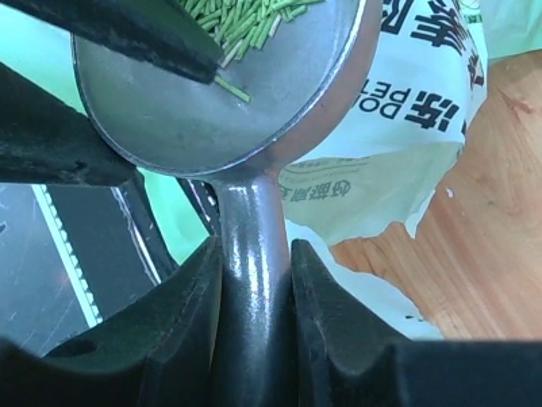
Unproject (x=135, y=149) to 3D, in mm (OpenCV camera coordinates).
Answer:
(-32, -13, 124)

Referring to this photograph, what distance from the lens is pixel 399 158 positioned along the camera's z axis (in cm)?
17.8

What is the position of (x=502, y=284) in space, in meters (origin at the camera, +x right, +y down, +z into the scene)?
(0.145, 0.051, 0.328)

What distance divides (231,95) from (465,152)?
0.781ft

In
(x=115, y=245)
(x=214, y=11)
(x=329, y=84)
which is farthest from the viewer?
(x=115, y=245)

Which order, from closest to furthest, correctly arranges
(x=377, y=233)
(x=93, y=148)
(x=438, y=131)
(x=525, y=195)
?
(x=93, y=148), (x=438, y=131), (x=377, y=233), (x=525, y=195)

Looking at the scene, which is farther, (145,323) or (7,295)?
(7,295)

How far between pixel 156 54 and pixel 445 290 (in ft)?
0.932

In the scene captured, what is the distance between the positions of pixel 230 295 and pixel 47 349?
1.122 feet

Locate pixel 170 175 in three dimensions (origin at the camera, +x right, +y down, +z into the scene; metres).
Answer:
(-0.022, -0.006, 0.116)

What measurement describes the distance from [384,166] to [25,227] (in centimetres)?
33.3

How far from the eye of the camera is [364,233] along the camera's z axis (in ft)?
0.711

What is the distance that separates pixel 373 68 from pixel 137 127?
9.8cm

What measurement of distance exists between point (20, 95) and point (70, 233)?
30.8cm

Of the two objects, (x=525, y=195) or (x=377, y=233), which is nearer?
(x=377, y=233)

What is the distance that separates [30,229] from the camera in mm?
417

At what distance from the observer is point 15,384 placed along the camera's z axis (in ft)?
0.122

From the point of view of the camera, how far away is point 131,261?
391 millimetres

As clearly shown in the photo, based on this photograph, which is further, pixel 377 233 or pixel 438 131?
pixel 377 233

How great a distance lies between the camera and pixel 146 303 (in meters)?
0.097

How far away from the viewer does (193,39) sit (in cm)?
10.5

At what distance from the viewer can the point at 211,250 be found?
133 mm

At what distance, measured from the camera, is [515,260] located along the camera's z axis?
327 mm
